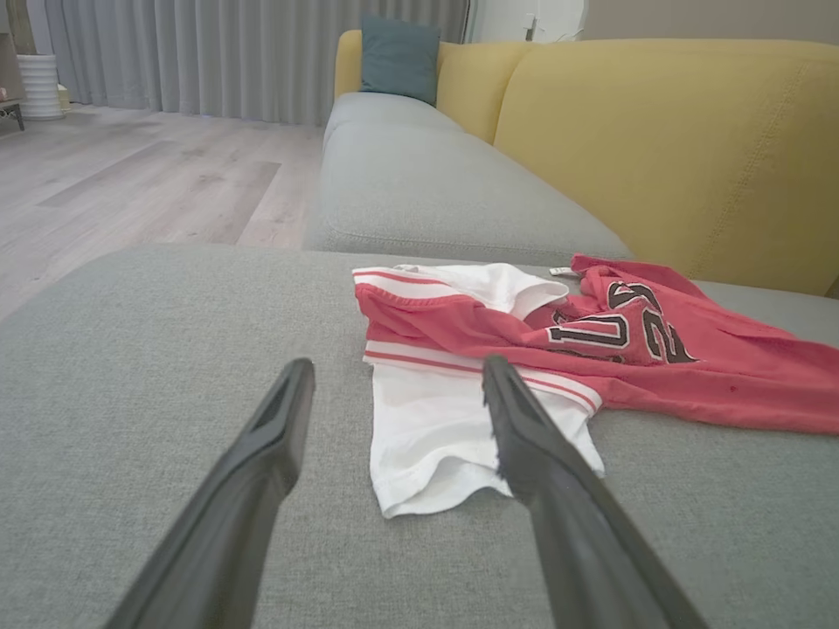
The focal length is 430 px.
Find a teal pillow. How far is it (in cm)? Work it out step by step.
Position in the image: (398, 42)
Endpoints: (362, 58), (436, 62)
Span in the image = sqrt((436 - 362)**2 + (62 - 58)**2) = 74 px
Real span ~ 42.9 cm
Distance = focal length * real span / span in the image = 430 * 42.9 / 74 = 249.3 cm
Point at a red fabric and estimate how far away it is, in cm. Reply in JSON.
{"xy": [728, 372], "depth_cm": 30.1}
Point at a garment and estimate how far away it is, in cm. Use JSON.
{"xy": [627, 346], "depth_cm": 29.1}
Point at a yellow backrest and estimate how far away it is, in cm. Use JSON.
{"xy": [728, 145], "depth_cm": 60.5}
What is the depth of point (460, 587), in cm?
18.9
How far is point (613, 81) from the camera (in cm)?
88.4
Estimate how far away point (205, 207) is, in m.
1.589
